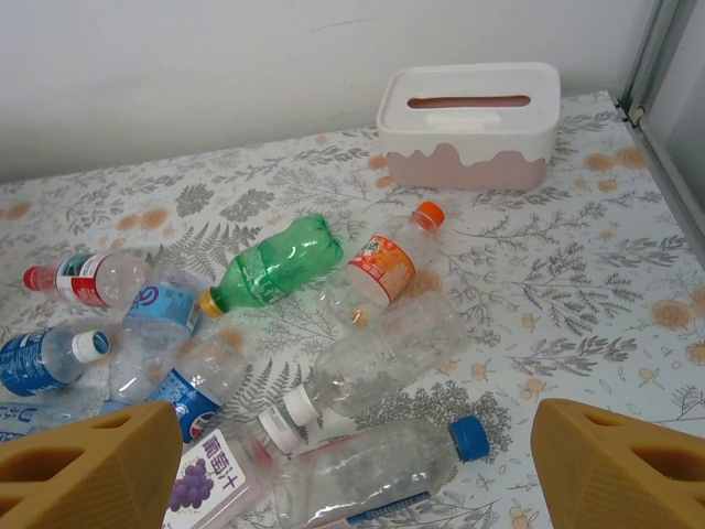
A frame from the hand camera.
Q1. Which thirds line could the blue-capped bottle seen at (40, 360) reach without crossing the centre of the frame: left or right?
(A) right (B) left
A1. (B)

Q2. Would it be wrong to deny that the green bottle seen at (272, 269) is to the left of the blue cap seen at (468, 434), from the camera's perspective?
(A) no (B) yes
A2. (B)

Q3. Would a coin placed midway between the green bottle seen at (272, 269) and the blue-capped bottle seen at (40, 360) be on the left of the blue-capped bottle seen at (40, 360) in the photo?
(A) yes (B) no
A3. (B)

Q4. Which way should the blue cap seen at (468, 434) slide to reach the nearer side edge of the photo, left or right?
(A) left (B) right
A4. (B)

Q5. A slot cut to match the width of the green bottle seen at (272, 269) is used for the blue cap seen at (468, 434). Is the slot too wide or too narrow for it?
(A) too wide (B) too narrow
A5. (A)

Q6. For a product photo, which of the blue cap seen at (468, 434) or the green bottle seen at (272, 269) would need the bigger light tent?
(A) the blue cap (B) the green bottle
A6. (B)

